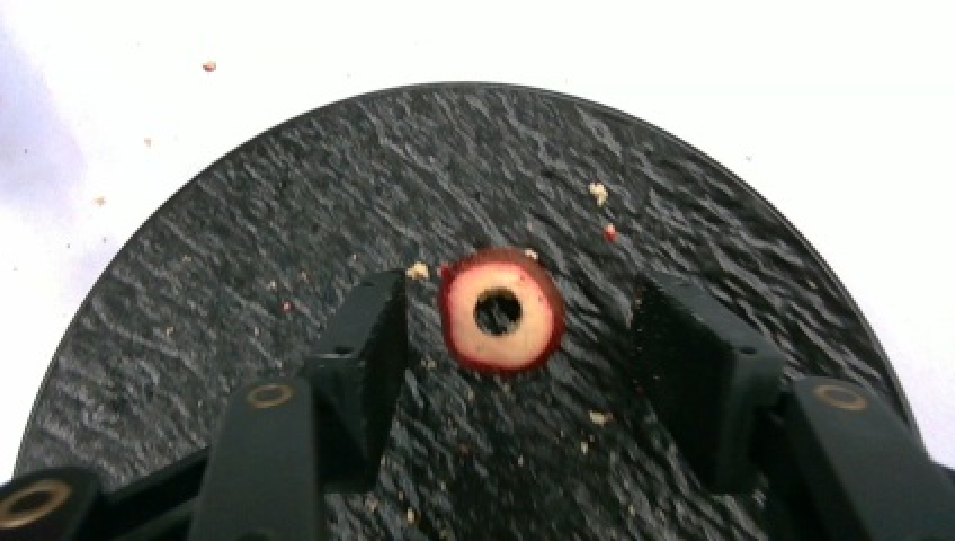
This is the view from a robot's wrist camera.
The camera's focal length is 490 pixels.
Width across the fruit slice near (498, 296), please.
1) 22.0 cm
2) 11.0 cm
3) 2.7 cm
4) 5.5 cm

3)

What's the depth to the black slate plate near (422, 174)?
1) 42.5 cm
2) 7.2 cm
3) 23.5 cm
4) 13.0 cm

4)

